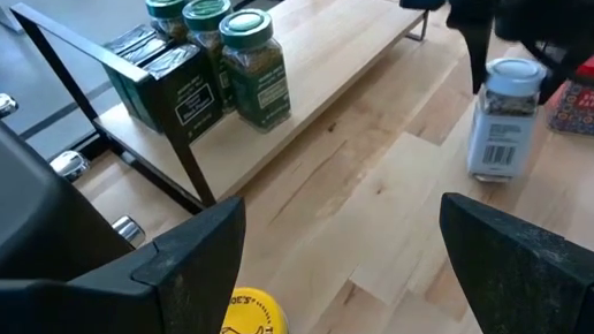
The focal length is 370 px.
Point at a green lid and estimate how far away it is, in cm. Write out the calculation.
Location: (246, 28)
Edge pixels: (221, 32), (270, 25)
Apparent size = sqrt((270 - 221)^2 + (32 - 25)^2) = 49 px
Physical size: about 4.1 cm
Distance = focal length * physical size / apparent size = 370 * 4.1 / 49 = 31.0 cm
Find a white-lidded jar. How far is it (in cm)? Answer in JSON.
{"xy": [504, 115], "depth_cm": 30.5}
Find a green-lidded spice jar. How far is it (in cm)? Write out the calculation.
Location: (251, 51)
Edge pixels: (240, 10), (272, 127)
Apparent size = sqrt((272 - 240)^2 + (127 - 10)^2) = 121 px
Physical size: about 11.3 cm
Distance = focal length * physical size / apparent size = 370 * 11.3 / 121 = 34.6 cm
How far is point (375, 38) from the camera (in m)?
0.481
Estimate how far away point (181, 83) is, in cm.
33.1
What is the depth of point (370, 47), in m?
0.468
